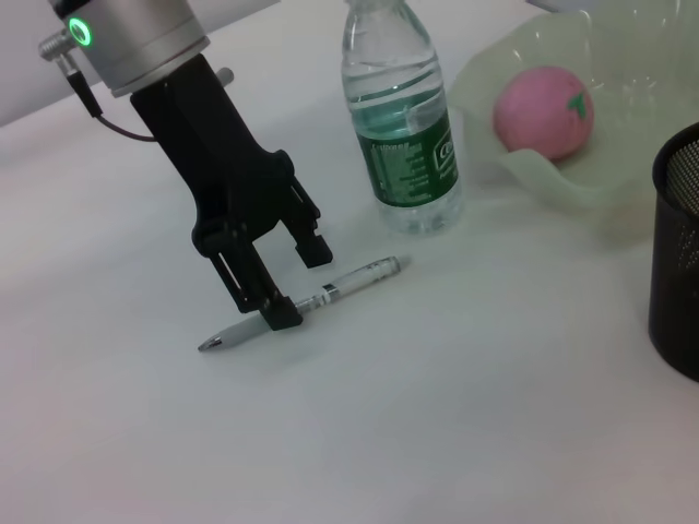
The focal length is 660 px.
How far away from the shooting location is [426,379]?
14.52 inches

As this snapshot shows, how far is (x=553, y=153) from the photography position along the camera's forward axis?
454mm

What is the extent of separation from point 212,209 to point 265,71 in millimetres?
380

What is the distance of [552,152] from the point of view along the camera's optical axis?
45.3 cm

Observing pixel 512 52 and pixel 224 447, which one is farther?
pixel 512 52

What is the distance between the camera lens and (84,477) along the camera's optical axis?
1.241 ft

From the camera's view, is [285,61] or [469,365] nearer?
[469,365]

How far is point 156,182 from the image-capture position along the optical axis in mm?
595

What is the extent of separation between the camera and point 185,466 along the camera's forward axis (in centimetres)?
36.7

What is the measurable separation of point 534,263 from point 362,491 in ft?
0.579

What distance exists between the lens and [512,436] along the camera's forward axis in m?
0.331

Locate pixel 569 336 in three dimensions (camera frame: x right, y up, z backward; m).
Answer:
(0.117, -0.040, -0.366)

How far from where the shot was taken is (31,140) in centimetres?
72.2

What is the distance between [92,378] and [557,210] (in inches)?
12.79

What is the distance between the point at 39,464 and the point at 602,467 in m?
0.313

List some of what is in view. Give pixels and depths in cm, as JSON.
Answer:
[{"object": "pink peach", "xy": [542, 106], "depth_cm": 43.9}, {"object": "pen", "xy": [350, 280], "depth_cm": 42.9}]

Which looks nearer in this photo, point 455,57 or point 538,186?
point 538,186

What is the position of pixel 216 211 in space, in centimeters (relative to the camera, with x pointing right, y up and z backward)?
(-7.7, 2.9, -36.4)
